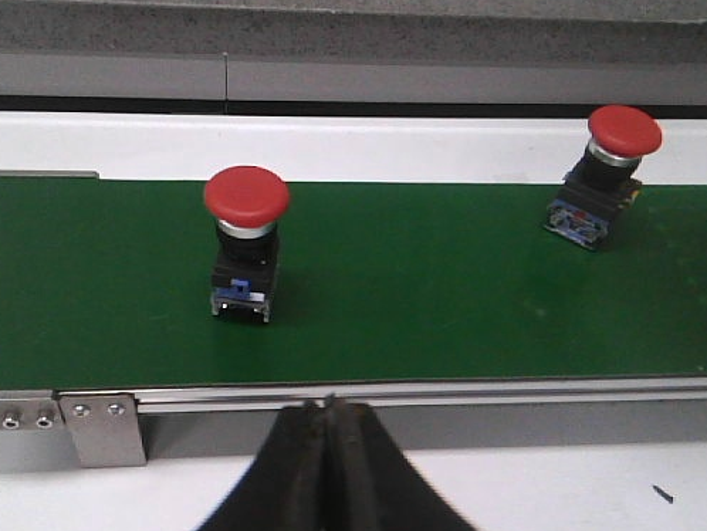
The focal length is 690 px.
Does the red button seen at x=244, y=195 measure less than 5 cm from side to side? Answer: yep
